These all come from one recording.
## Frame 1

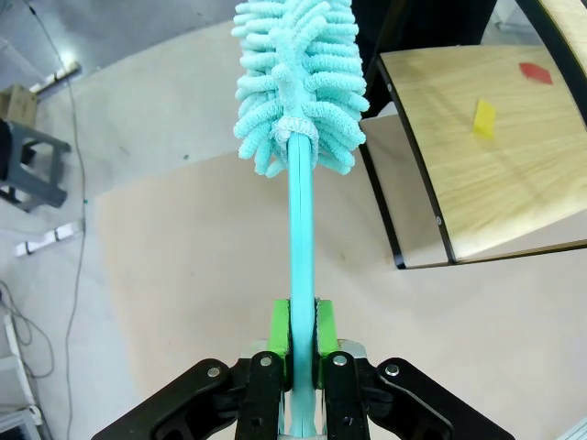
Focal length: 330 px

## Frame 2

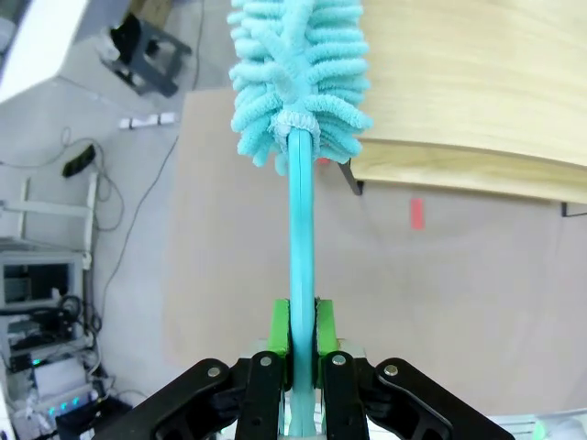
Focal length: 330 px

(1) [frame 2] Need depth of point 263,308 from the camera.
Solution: 61.4 cm.
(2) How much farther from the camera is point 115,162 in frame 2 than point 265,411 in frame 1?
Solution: 172.0 cm.
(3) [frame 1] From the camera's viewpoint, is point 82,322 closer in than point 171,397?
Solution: No.
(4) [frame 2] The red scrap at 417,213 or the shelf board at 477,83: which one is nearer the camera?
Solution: The shelf board.
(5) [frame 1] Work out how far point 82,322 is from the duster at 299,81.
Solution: 154.9 cm.
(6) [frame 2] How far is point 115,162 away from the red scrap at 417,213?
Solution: 185.2 cm.
